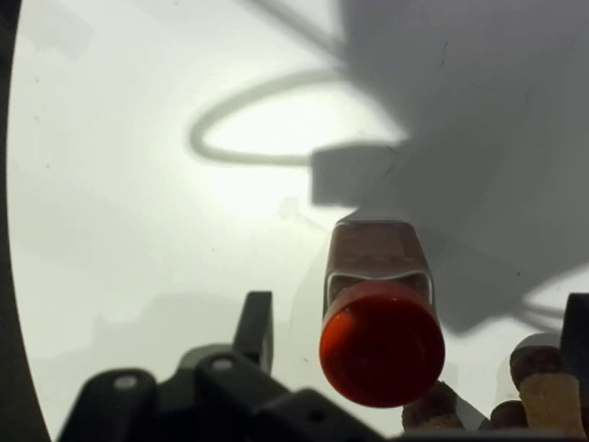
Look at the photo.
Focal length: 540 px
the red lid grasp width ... 1.7 inches
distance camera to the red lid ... 7.3 inches
